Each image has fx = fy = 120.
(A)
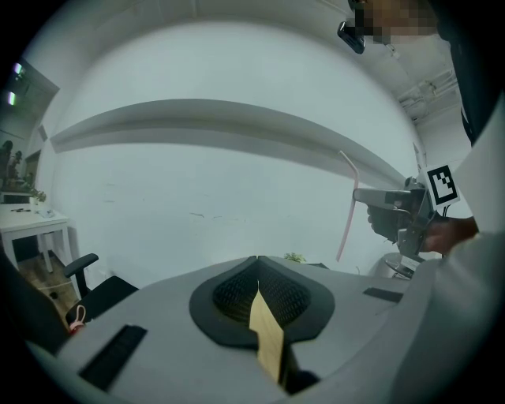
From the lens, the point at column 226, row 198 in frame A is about 56.5 cm away.
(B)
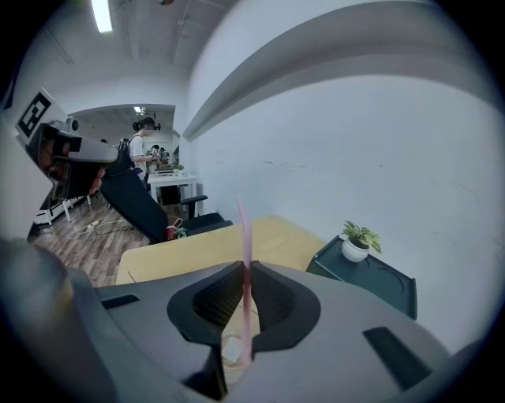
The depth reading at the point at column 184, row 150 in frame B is 208.2 cm.
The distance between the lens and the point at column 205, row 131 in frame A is 55.1 cm.
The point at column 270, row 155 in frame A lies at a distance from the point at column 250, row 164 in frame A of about 11.9 cm.
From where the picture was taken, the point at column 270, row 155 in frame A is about 60.6 cm away.
